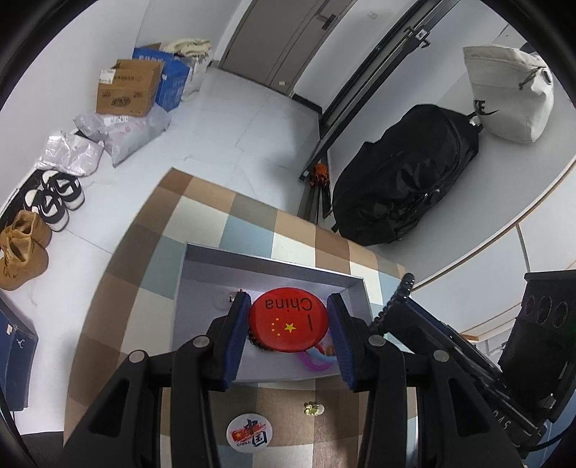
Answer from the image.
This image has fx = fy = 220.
[INFO] the spot at pixel x=125, y=317 distance from viewpoint: 0.15m.
[INFO] the spot at pixel x=321, y=332 distance from lens: 0.10m.
[INFO] range delta the spot at pixel x=295, y=93 minus the spot at pixel x=238, y=189: 1.02m.
[INFO] the spot at pixel x=358, y=65 depth: 1.56m.
[INFO] the spot at pixel x=149, y=128 depth (from camera): 0.72m.
[INFO] depth to the spot at pixel x=167, y=338: 0.16m.
[INFO] distance from the spot at pixel x=167, y=338 to the spot at pixel x=295, y=93: 2.43m.
[INFO] range the spot at pixel x=238, y=189 to the spot at pixel x=358, y=65: 1.91m.
